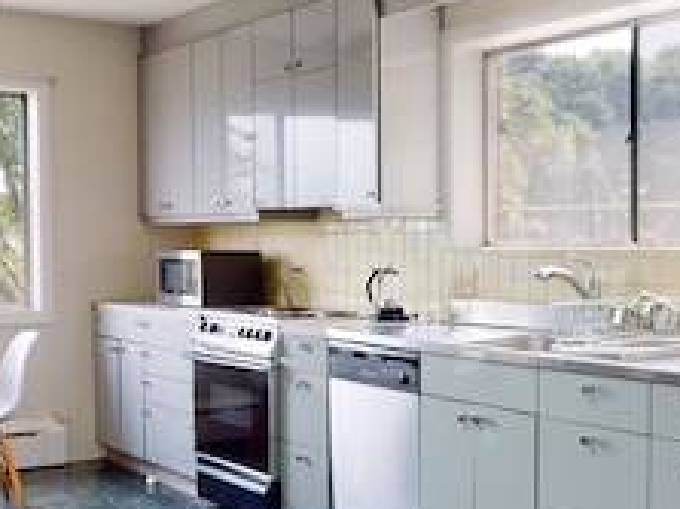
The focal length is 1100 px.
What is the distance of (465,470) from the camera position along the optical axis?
3533 millimetres

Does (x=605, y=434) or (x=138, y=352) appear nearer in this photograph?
(x=605, y=434)

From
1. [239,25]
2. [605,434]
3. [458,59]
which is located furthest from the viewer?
[239,25]

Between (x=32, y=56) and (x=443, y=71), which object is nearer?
(x=443, y=71)

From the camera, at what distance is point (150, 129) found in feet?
21.4

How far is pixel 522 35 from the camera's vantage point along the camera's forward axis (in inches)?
169

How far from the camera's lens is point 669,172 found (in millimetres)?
3704

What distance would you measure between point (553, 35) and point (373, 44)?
2.52 feet

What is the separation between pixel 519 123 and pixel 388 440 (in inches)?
55.4

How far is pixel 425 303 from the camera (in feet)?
15.6

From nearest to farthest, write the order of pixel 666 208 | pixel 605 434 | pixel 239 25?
pixel 605 434
pixel 666 208
pixel 239 25

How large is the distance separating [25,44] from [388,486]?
11.8 feet

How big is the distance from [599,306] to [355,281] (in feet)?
5.86

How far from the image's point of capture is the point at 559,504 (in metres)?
3.14

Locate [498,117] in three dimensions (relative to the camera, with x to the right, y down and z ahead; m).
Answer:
(0.66, -0.57, 4.56)

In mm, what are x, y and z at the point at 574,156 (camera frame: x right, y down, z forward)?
(894, -371, 4119)

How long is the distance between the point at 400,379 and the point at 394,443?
0.23 metres

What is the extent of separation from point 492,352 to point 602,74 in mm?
1238

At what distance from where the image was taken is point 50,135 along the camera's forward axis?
6.38 m

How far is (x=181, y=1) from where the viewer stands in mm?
5855

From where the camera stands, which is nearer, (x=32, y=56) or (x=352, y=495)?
(x=352, y=495)

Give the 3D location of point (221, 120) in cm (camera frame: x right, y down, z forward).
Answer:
(-58, -68, 578)

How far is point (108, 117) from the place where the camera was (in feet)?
21.6
